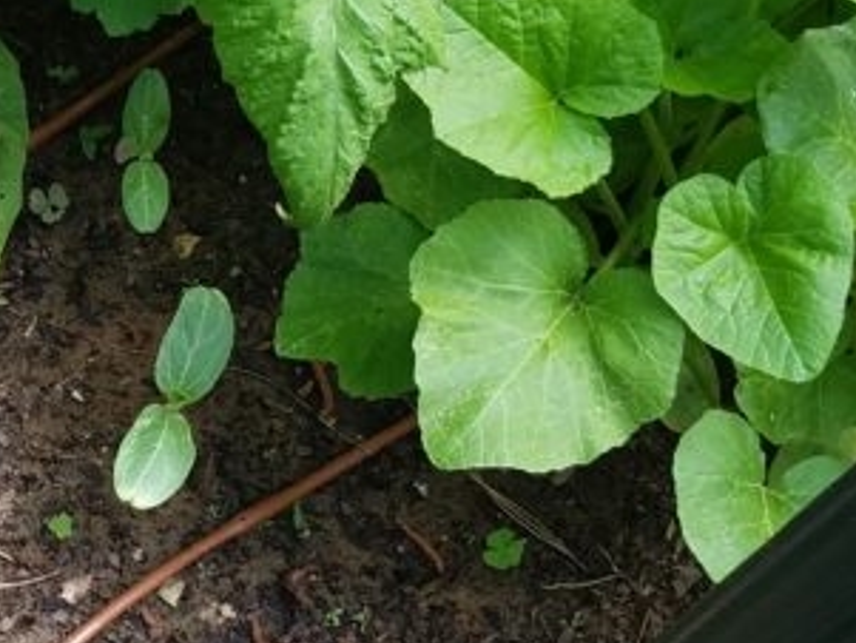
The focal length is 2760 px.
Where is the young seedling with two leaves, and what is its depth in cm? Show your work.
Position in the image: (180, 394)
Opposite edges: (135, 510), (214, 288)
Size in the image = √((214 - 135)² + (510 - 288)²) = 236 px
Physical size ≈ 7.9 cm
Distance = focal length × physical size / size in the image = 2760 × 7.9 / 236 = 92.4 cm
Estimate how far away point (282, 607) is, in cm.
93.4
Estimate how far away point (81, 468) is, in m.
0.942
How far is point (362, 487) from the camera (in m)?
0.954
